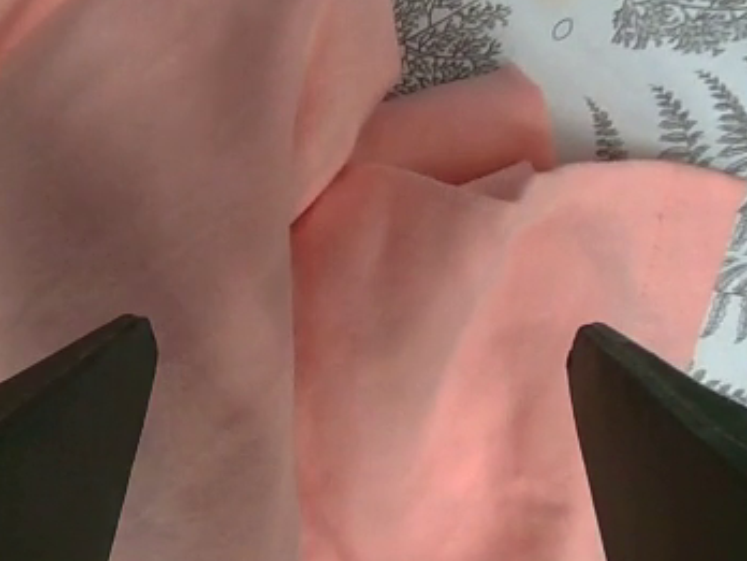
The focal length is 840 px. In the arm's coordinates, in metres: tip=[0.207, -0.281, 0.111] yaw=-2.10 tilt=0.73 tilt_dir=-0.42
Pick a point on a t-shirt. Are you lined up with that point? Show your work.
T-shirt: at (215, 138)
Spot straight below the gripper: (370, 294)
Gap right in the picture ~ -0.030 m
Gap up in the picture ~ 0.035 m
Picture right, in the arm's axes = (cos(yaw), sin(yaw)) = (cos(-2.10), sin(-2.10)) = (-0.505, -0.863)
Picture up, in the arm's axes = (-sin(yaw), cos(yaw)) = (0.863, -0.505)
Move = gap right * picture right + gap up * picture up = -0.030 * (-0.505, -0.863) + 0.035 * (0.863, -0.505) = (0.045, 0.008) m
Goal = tip + move = (0.207, -0.281) + (0.045, 0.008) = (0.252, -0.273) m
Distance to move = sqrt(0.045**2 + 0.008**2) = 0.046 m
Lined up (within 0.02 m)? 0.046 >= 0.02, so no
